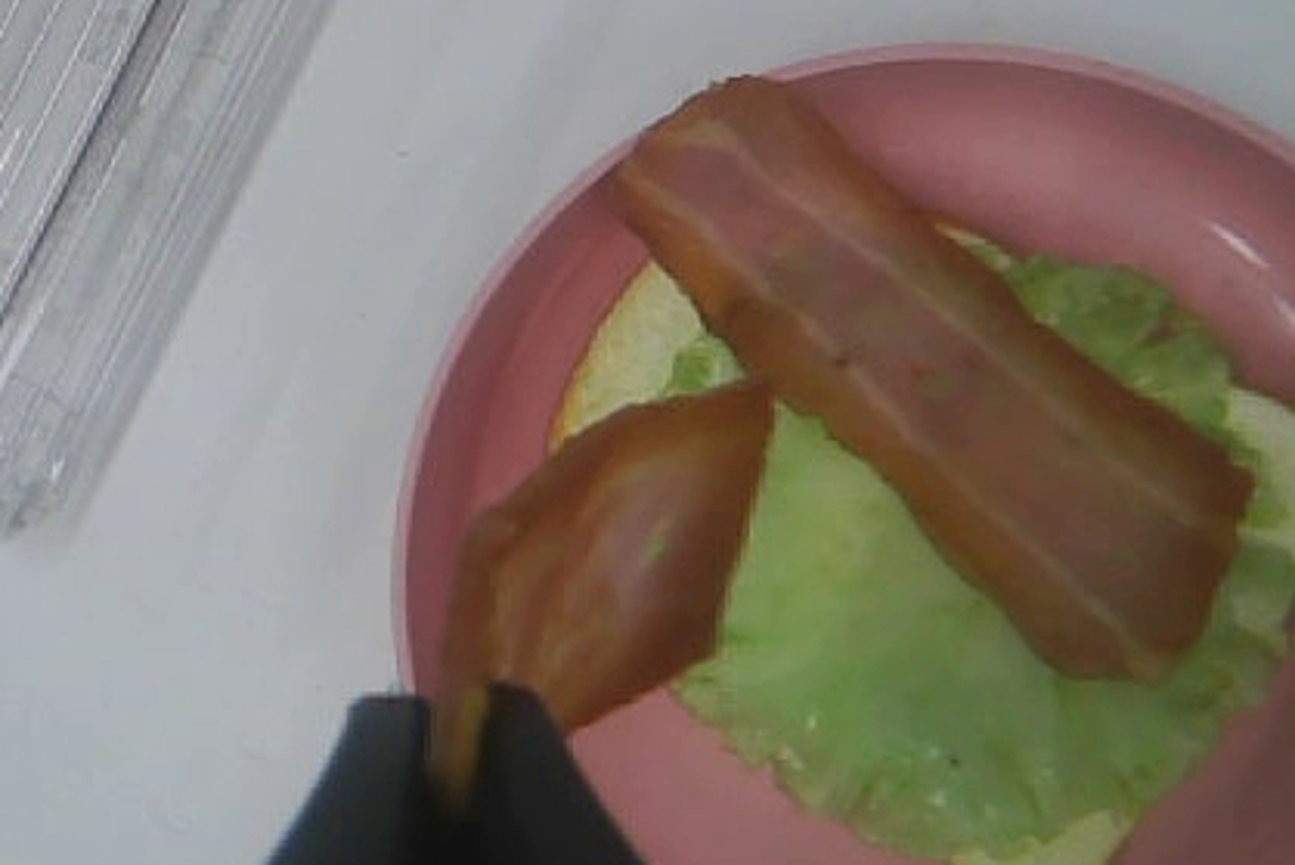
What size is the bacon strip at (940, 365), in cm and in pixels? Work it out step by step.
Actual size ≈ 13.3 cm
Edge pixels: (679, 109), (1203, 623)
Apparent size = √((1203 − 679)² + (623 − 109)²) = 734 px
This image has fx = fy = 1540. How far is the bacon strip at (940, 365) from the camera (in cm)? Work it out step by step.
Depth = focal length × actual size / apparent size = 1540 × 13.3 / 734 = 27.9 cm
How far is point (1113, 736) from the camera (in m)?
0.273
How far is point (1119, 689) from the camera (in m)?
0.273
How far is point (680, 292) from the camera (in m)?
0.305
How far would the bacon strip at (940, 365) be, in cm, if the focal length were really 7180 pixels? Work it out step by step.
Depth = focal length × actual size / apparent size = 7180 × 13.3 / 734 = 130.1 cm
